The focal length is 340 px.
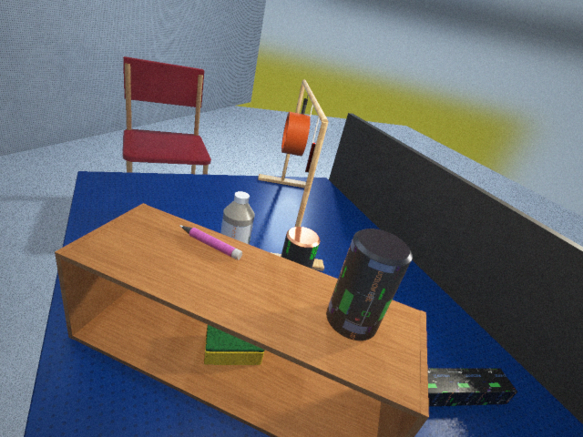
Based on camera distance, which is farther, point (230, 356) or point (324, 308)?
point (230, 356)

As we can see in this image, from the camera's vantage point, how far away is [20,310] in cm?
135.0

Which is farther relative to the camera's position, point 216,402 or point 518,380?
point 518,380

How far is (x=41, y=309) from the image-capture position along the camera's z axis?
4.517 ft

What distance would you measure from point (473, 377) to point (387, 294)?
31.9 centimetres

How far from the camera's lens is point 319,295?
0.461m

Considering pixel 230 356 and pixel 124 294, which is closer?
pixel 230 356

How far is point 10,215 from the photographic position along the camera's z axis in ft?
5.985

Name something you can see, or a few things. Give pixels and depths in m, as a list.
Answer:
- box (468, 387): 0.534 m
- bottle (239, 218): 0.694 m
- marker (213, 242): 0.492 m

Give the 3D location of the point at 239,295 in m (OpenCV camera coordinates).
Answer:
(-0.066, 0.097, 0.429)

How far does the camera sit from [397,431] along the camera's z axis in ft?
1.285

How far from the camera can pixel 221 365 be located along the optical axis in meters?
0.507

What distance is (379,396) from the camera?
0.351 metres

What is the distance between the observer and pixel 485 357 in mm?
648

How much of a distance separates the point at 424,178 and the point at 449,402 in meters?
0.526

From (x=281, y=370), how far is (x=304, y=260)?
0.199m

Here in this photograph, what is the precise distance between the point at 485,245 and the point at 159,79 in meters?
1.845

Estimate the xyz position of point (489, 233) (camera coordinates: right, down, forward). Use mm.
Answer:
(418, 32, 721)
